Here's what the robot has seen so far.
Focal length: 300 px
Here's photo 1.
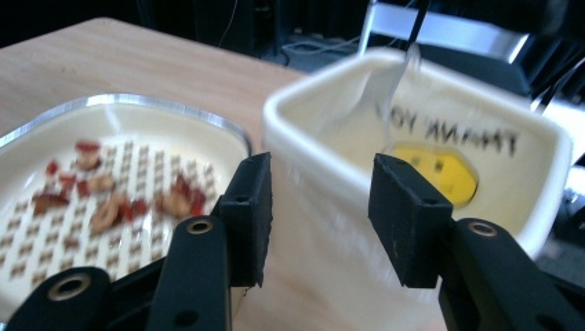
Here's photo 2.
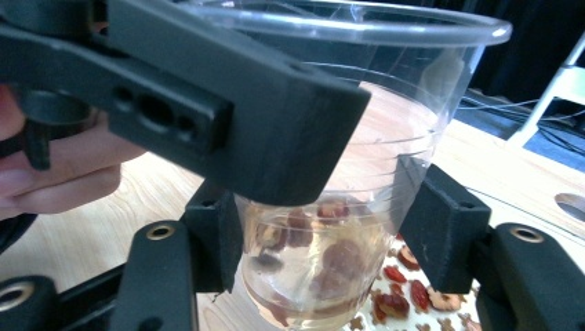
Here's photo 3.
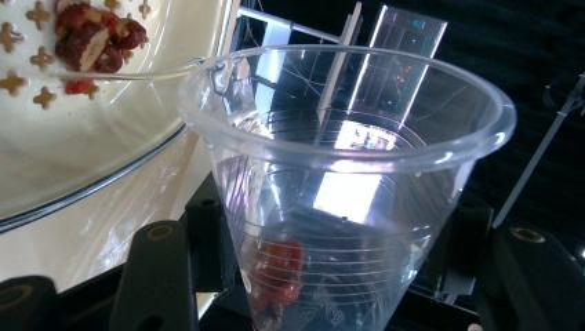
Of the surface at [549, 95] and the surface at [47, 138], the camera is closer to the surface at [47, 138].
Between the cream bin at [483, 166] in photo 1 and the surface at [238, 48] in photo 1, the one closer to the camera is the cream bin at [483, 166] in photo 1.
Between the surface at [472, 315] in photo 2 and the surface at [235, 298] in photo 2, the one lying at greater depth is the surface at [235, 298] in photo 2.
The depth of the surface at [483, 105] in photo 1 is 225 mm.
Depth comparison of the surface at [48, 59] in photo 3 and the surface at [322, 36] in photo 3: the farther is the surface at [322, 36] in photo 3.
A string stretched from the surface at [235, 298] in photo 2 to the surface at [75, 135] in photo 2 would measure 188 mm.
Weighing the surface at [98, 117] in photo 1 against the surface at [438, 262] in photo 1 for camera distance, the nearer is the surface at [438, 262] in photo 1.
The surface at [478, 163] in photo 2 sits 405 mm from the camera.
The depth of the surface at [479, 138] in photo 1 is 236 mm.
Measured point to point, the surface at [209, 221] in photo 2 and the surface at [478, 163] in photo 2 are 432 mm apart.
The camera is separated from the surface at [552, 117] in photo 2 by 1652 mm.
